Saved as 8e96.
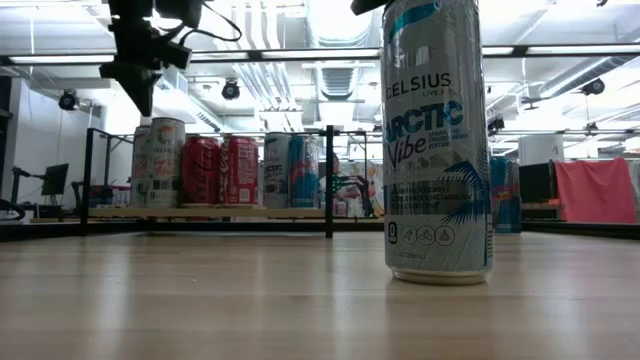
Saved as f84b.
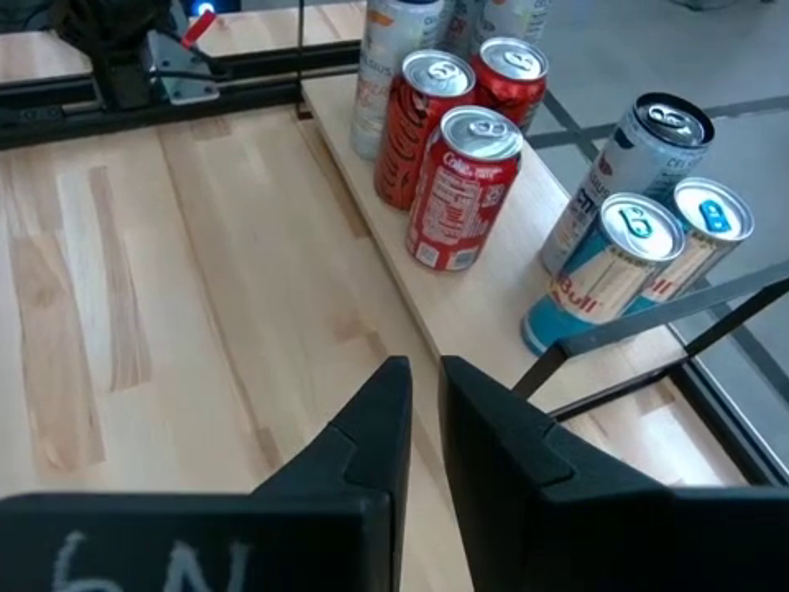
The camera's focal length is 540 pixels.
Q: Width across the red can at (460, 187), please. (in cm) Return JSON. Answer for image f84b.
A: {"result_cm": 6.2}
